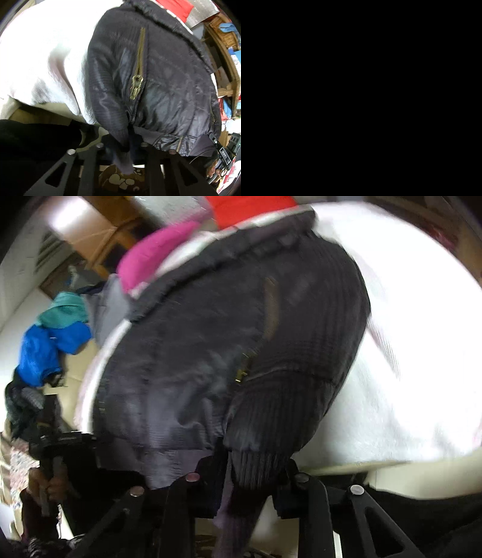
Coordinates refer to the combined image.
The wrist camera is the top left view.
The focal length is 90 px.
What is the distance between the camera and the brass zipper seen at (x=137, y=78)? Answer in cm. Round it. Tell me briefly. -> I'd say 9 centimetres.
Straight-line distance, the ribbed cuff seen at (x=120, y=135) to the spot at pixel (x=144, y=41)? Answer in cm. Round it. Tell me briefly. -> Just about 12 centimetres.
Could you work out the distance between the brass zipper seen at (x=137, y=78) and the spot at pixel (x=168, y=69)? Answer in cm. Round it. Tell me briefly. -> Close to 6 centimetres.
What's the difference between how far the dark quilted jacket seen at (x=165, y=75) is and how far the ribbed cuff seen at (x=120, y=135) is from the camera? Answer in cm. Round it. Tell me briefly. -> Roughly 2 centimetres farther from the camera.
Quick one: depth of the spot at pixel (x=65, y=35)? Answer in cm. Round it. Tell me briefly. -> 9 centimetres, roughly.
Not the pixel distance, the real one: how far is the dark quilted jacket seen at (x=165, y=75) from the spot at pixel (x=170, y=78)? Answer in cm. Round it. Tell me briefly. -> Estimated: 1 centimetre.
